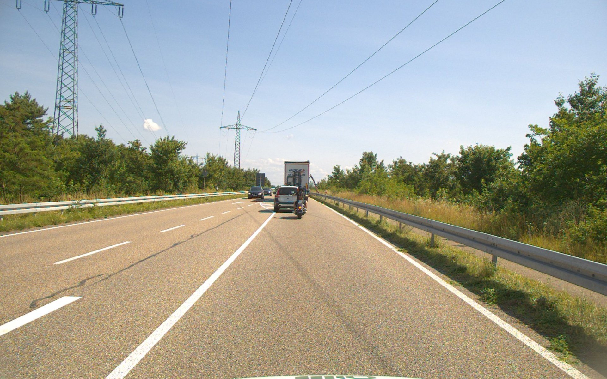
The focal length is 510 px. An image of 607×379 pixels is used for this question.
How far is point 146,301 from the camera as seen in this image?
6662 millimetres

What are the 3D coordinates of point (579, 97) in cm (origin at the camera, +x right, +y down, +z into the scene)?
(1417, -445, 2669)

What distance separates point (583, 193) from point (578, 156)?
3.91 ft

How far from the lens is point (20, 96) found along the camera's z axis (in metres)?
65.1

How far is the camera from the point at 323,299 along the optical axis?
22.9ft

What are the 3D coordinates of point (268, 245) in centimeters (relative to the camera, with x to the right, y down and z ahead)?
(-105, 147, 1336)

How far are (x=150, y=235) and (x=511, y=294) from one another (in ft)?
37.4

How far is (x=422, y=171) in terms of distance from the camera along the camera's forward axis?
208 ft

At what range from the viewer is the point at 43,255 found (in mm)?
10805

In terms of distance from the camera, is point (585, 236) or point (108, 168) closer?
point (585, 236)

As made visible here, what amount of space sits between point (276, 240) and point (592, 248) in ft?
26.2

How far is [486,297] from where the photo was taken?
724 centimetres

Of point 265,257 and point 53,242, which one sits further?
point 53,242

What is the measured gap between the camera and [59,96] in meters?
70.3

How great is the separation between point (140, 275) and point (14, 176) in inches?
1071

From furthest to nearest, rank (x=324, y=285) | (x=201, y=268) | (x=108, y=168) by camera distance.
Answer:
(x=108, y=168) > (x=201, y=268) > (x=324, y=285)

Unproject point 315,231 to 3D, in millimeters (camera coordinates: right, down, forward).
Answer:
(238, 1496, 17820)

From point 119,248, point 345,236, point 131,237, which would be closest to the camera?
point 119,248

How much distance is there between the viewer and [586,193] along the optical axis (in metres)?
16.1

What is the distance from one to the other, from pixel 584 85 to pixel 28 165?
3269 cm

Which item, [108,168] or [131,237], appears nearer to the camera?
[131,237]

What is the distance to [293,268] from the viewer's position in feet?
31.7

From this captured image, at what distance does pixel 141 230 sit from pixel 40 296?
10.2m
